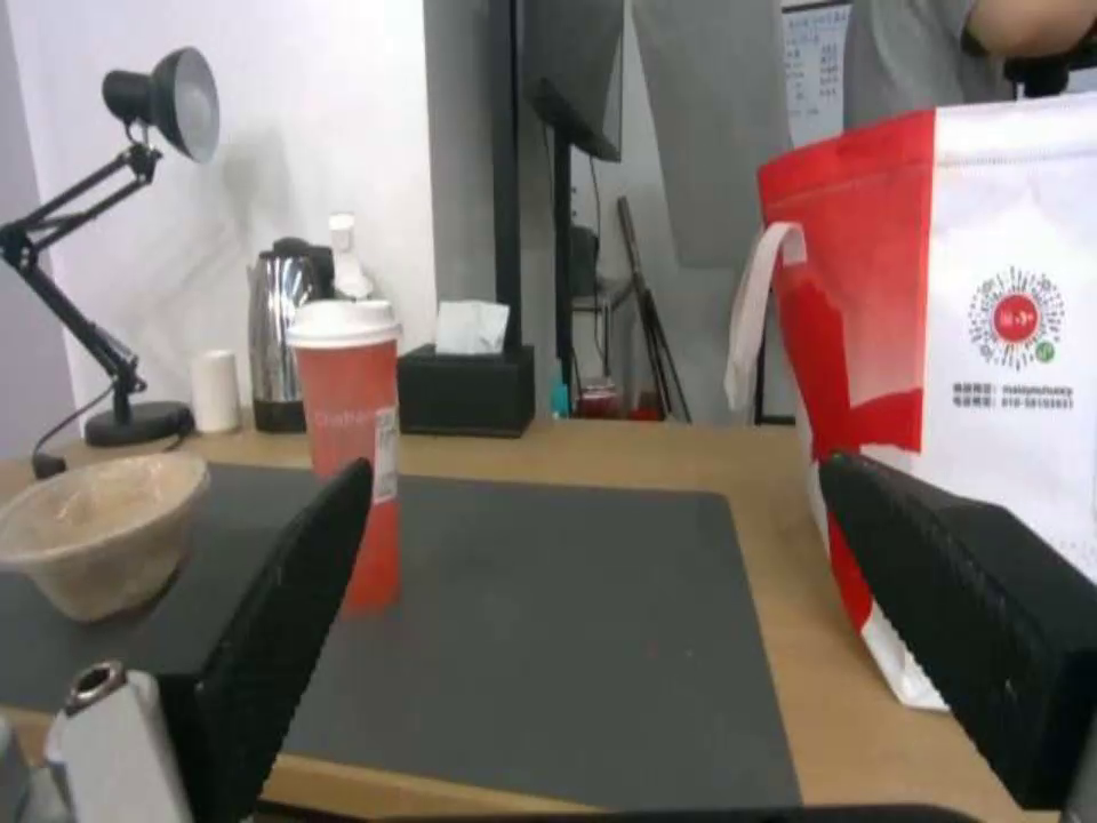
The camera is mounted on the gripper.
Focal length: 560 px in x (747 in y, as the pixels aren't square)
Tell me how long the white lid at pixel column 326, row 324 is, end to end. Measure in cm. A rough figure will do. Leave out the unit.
8
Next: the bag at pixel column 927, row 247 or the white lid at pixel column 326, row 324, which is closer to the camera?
bag
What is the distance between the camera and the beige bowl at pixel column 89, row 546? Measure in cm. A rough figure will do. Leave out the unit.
41
